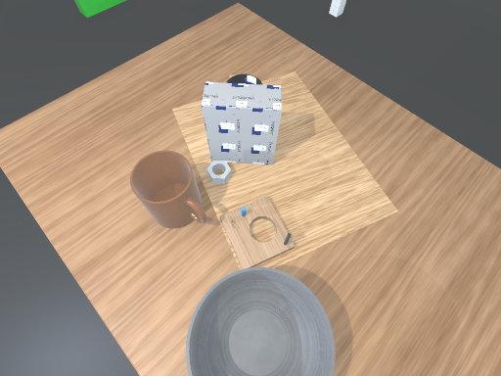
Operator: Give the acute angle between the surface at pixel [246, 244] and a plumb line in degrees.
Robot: 90 deg
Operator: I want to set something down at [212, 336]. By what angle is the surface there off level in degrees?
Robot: 52 deg
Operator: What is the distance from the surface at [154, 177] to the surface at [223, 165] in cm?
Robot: 12.5 cm
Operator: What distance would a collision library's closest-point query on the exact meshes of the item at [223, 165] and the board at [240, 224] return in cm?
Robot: 6.0 cm
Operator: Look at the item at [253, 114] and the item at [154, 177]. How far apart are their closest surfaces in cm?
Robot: 6.3 cm
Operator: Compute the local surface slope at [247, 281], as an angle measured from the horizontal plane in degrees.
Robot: 67 deg
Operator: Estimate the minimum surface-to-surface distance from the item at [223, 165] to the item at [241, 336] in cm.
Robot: 18.4 cm
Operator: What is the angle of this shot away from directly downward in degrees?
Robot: 28 deg
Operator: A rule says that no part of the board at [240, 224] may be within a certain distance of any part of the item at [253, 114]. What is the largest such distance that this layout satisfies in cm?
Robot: 7.3 cm
